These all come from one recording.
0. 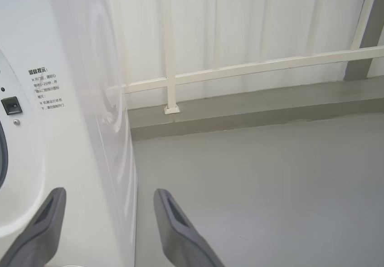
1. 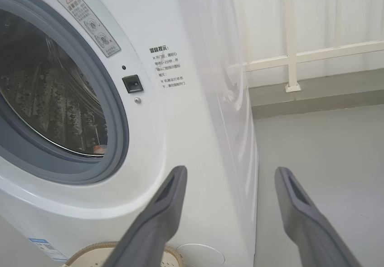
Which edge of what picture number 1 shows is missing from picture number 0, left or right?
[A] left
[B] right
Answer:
A
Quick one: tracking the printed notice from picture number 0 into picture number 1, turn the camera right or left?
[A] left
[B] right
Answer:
B
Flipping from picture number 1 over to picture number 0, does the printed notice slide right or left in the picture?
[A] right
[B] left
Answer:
B
